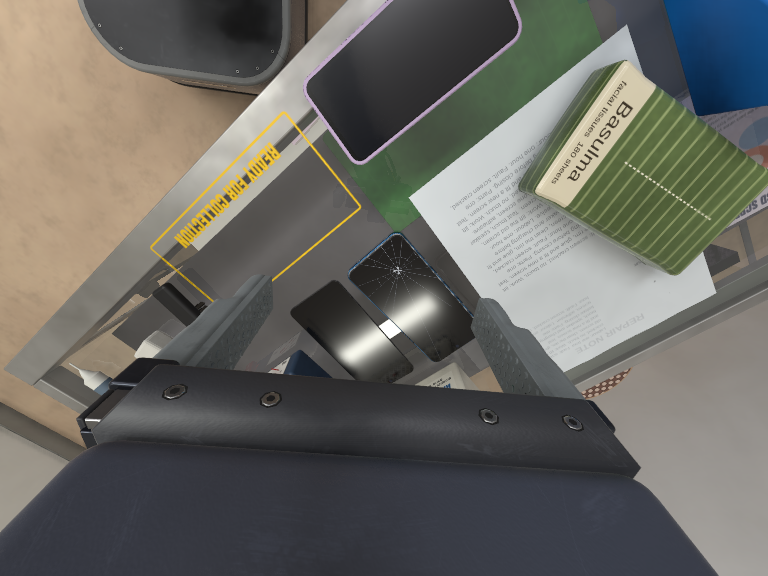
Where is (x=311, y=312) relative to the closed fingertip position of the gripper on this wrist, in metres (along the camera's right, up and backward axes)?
(-0.077, -0.019, -0.171)

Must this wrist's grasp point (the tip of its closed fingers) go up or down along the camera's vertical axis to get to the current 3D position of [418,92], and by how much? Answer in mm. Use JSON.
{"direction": "up", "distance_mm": 166}

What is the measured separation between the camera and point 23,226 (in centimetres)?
113.4

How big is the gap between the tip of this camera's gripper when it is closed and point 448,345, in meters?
0.211

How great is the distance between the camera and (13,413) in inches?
59.84

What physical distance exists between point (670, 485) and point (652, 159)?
1.366m

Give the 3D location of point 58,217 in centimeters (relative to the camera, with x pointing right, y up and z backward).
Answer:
(-122.8, 26.6, -112.1)

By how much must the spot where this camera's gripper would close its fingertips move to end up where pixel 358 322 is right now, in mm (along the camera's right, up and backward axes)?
(-25, -31, -178)

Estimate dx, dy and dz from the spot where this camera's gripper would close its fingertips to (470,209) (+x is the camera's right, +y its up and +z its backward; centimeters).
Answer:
(8.9, 8.5, -12.6)

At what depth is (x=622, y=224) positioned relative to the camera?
0.258 meters

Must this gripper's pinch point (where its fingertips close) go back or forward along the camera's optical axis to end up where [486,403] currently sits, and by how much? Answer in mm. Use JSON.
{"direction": "back", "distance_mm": 90}

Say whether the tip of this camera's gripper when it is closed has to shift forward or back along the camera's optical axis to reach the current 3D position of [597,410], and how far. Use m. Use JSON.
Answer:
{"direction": "back", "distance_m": 0.072}

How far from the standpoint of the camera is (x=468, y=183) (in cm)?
28.0

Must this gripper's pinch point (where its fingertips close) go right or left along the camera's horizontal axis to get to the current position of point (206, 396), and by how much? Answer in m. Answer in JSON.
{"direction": "left", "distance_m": 0.035}

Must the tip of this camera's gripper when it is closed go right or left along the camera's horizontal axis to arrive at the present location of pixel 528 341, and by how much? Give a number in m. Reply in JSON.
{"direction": "right", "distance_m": 0.066}

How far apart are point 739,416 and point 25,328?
2.879 meters

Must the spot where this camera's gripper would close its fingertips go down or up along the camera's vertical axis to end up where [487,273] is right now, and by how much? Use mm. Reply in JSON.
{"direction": "up", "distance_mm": 24}

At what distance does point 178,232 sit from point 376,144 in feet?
0.700

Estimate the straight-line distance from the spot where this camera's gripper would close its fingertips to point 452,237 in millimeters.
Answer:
167

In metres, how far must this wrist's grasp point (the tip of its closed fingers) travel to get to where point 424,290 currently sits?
0.162
